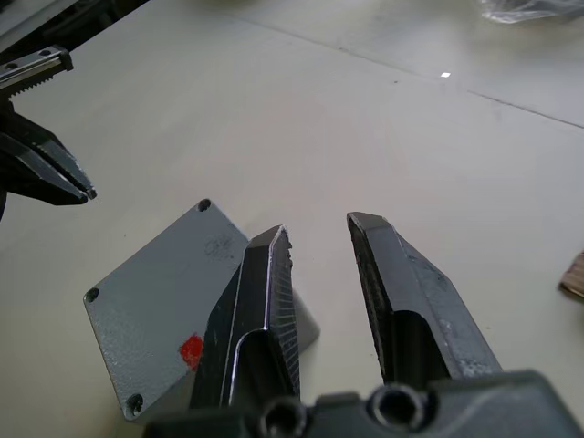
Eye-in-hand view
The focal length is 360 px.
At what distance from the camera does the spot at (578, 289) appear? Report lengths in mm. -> 153 millimeters.
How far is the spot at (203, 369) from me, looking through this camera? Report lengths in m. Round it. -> 0.06 meters.
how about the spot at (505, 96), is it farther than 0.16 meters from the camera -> Yes.
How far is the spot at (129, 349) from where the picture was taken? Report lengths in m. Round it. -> 0.14 meters.
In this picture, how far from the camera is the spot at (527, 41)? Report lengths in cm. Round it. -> 27 centimeters.
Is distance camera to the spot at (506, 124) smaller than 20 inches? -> Yes.
